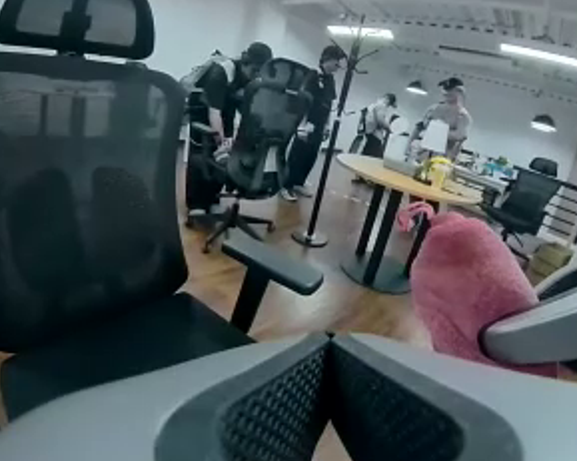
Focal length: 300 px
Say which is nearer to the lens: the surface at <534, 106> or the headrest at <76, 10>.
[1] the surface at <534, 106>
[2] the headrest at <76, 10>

[2] the headrest at <76, 10>

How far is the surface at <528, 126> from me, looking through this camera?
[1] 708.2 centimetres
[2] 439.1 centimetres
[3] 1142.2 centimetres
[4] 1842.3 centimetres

[2] 439.1 centimetres

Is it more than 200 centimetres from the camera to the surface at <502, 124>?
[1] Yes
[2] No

[1] Yes

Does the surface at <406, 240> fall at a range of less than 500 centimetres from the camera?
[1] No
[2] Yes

[2] Yes

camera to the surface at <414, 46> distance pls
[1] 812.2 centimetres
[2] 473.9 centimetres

[2] 473.9 centimetres

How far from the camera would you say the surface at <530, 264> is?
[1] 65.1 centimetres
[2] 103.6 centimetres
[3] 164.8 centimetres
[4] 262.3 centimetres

[4] 262.3 centimetres

